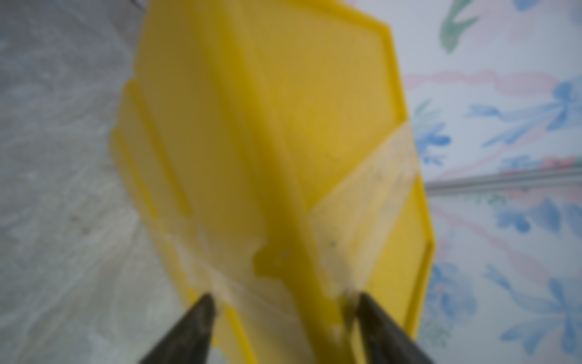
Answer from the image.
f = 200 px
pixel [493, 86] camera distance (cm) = 33.3
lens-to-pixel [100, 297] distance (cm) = 19.3
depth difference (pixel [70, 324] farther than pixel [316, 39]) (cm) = 7.9
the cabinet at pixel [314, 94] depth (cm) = 9.1
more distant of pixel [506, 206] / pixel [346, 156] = pixel [506, 206]
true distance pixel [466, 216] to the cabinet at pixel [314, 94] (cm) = 73.2
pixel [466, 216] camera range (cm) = 59.6
